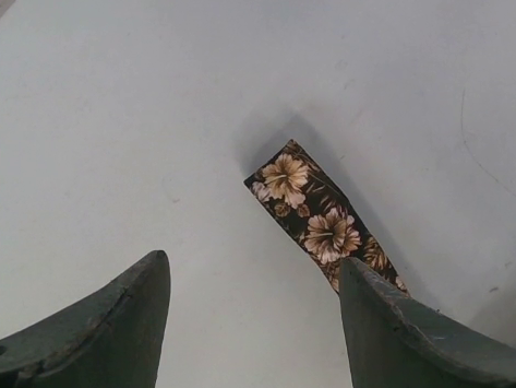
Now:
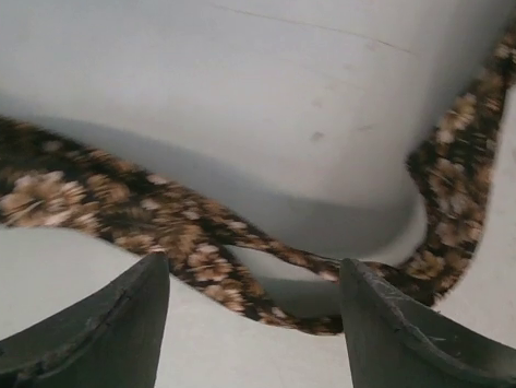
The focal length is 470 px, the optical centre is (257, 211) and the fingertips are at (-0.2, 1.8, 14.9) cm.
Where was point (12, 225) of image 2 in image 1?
[303, 241]
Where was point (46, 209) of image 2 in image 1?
[332, 242]
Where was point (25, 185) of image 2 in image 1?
[331, 215]
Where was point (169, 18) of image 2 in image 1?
[451, 156]
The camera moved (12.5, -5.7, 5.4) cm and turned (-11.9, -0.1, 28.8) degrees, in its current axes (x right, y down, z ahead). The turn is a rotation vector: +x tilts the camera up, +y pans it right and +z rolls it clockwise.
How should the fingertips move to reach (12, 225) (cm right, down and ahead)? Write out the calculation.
In image 1: (303, 241)
Lens distortion: small
Without the rotation = (303, 241) rotated by (11.9, 0.1, -28.8) degrees = (289, 120)
Shift in x = 289 − 12 = 277 px
Pixels from centre = 289 − 257 = 32 px
Depth = (focal length × move right − pixels from centre × move ahead) ÷ shift = (470 × 12.5 − 32 × 5.4) ÷ 277 = (5875 − 172.8) ÷ 277 = 5702.2 ÷ 277 = 20.6 cm
Right of the camera = (x − centre x) × depth ÷ focal length = (12 − 257) × 20.6 ÷ 470 = -10.7 cm
Down from the camera = (y − centre y) × depth ÷ focal length = (225 − 211) × 20.6 ÷ 470 = 0.6 cm
From the fingertips = (right, down, depth) − fingertips = (-10.7, 0.6, 20.6) − (-0.2, 1.8, 14.9) = (-10.5, -1.2, 5.7) cm
Is that point where the fingertips would close? no
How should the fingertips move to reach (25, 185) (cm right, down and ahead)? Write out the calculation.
In image 1: (331, 215)
Lens distortion: small
Without the rotation = (331, 215) rotated by (11.9, 0.1, -28.8) degrees = (302, 82)
Shift in x = 302 − 25 = 277 px
Pixels from centre = 302 − 257 = 45 px
Depth = (focal length × move right − pixels from centre × move ahead) ÷ shift = (470 × 12.5 − 45 × 5.4) ÷ 277 = (5875 − 243) ÷ 277 = 5632 ÷ 277 = 20.3 cm
Right of the camera = (x − centre x) × depth ÷ focal length = (25 − 257) × 20.3 ÷ 470 = -10.0 cm
Down from the camera = (y − centre y) × depth ÷ focal length = (185 − 211) × 20.3 ÷ 470 = -1.1 cm
From the fingertips = (right, down, depth) − fingertips = (-10.0, -1.1, 20.3) − (-0.2, 1.8, 14.9) = (-9.8, -2.9, 5.4) cm
Is that point where the fingertips would close? no
